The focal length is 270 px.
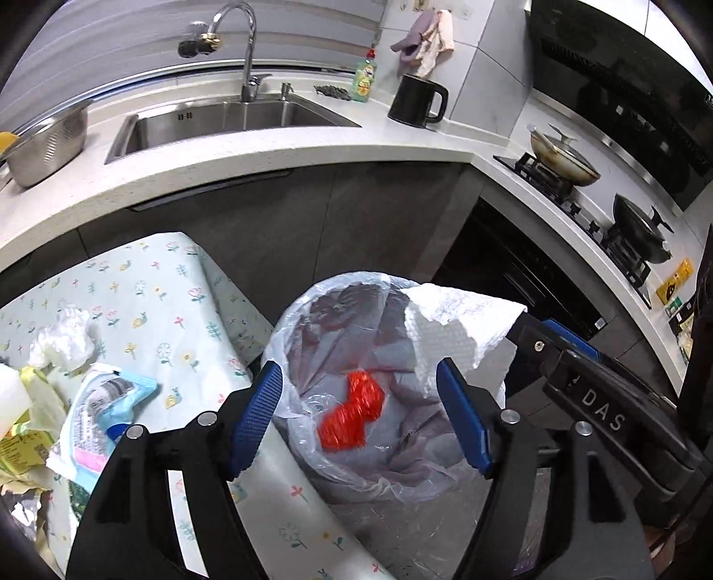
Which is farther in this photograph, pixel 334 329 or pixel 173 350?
pixel 334 329

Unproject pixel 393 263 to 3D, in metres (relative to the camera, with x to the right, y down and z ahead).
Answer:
(0.135, -0.099, 1.016)

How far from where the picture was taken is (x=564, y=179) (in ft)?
2.43

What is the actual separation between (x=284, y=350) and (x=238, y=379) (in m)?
0.05

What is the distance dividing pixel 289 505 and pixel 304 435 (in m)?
0.06

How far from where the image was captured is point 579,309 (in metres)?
0.65

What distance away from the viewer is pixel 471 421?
76 mm

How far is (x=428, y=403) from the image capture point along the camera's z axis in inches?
14.44

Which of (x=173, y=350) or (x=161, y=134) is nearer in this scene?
(x=173, y=350)

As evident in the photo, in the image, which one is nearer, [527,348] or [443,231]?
[527,348]

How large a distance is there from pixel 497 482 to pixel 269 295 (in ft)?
2.31

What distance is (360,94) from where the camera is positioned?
83.1 centimetres

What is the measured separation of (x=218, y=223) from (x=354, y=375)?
370 mm

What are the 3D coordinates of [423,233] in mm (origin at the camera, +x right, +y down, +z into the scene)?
(241, -208, 975)

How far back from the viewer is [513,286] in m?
0.83

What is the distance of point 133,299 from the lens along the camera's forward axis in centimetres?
23.5

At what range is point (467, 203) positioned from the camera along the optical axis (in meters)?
0.86

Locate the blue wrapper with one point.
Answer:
(96, 413)
